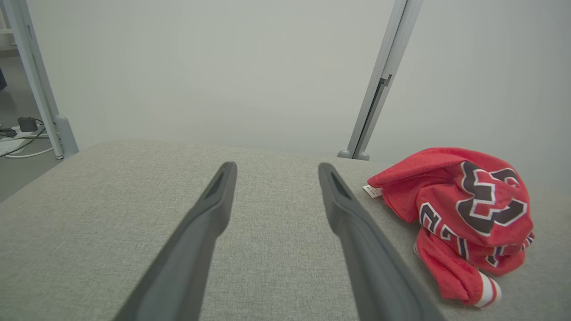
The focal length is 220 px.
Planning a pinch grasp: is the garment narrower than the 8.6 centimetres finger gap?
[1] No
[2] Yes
1

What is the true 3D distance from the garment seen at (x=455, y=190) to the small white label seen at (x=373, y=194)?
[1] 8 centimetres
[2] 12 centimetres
2

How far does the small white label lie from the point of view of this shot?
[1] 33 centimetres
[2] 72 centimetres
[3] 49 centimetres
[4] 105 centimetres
1

